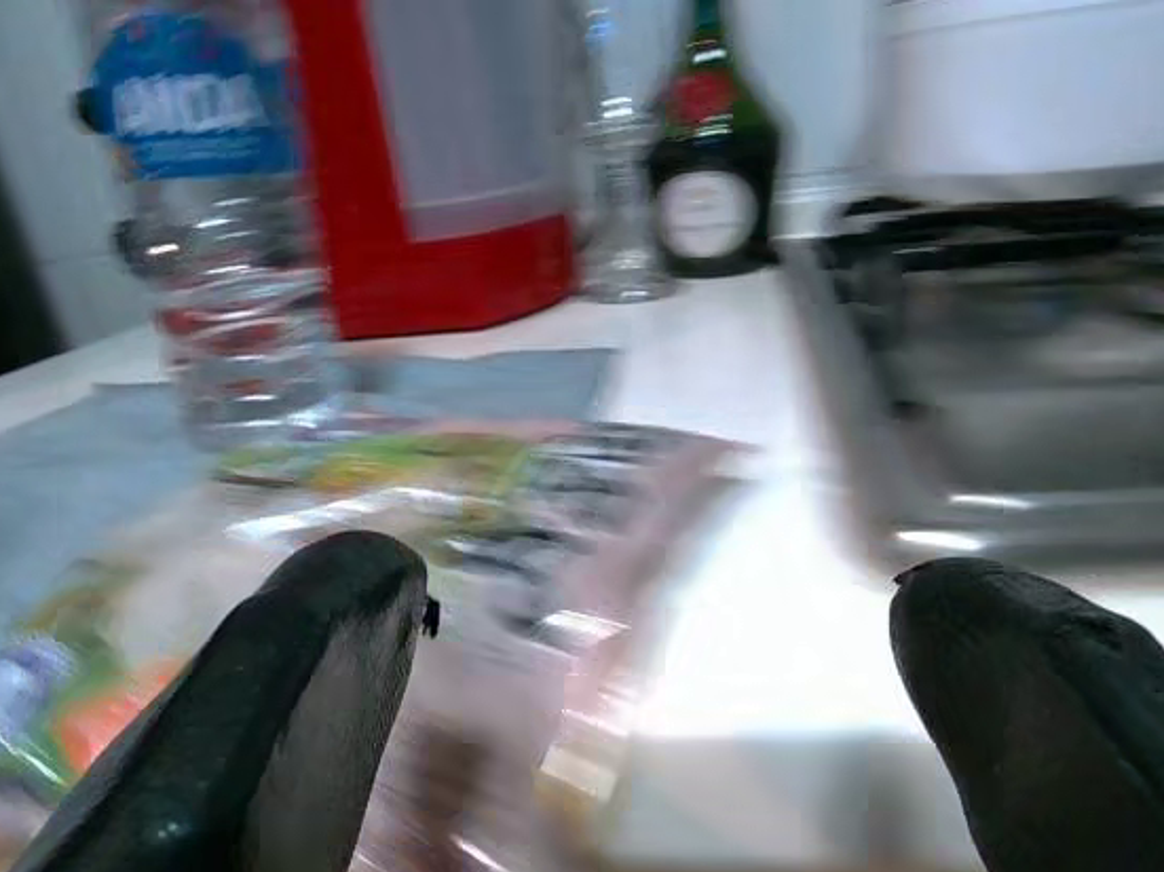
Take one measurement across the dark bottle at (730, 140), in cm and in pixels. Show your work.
Physical size ≈ 7.1 cm
Edge pixels: (661, 135), (779, 144)
Apparent size = sqrt((779 - 661)^2 + (144 - 135)^2) = 118 px
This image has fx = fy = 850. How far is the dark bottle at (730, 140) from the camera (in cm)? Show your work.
Distance = focal length * physical size / apparent size = 850 * 7.1 / 118 = 51.1 cm
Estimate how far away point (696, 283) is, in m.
0.522
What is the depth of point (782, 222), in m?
0.542
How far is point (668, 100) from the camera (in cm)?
50.6
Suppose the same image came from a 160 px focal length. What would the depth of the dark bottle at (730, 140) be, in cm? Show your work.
Distance = focal length * physical size / apparent size = 160 * 7.1 / 118 = 9.6 cm
